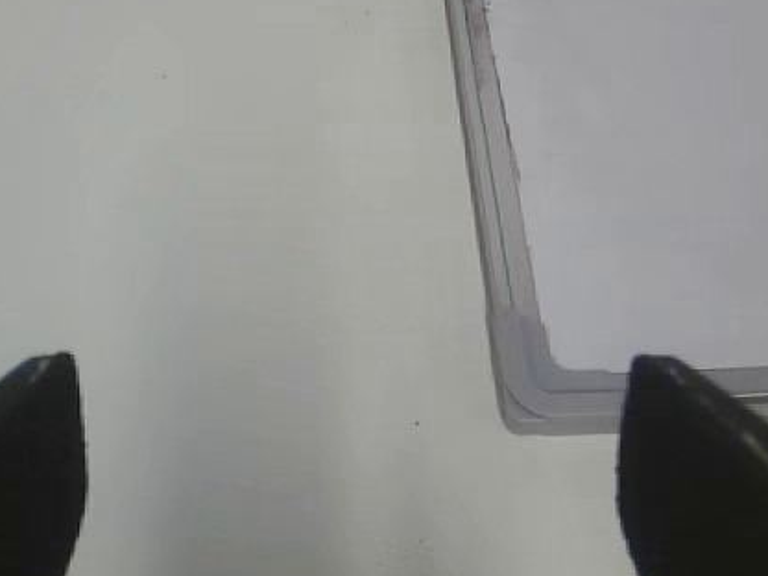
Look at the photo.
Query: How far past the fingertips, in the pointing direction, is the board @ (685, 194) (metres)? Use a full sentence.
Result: The axial distance from the jaws to the board @ (685, 194) is 0.27 m.
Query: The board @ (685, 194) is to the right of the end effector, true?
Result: Yes
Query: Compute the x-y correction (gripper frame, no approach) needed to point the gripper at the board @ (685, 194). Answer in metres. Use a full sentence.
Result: The in-plane displacement from the gripper axis to the board @ (685, 194) amounts to 0.16 m to the right and 0.07 m down.
